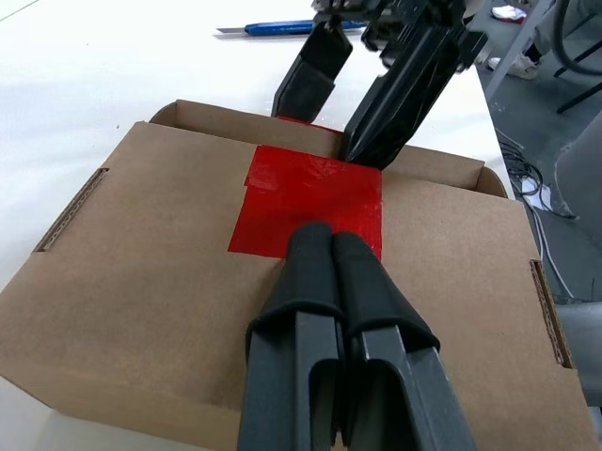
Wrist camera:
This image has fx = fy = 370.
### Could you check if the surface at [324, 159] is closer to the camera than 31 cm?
Yes.

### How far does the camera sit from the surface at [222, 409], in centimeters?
8.1 cm.

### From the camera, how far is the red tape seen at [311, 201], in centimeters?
12.4 cm.

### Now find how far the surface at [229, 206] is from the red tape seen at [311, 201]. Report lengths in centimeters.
2.7 cm.

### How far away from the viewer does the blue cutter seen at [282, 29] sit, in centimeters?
32.9 cm.

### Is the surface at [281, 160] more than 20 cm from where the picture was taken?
No.

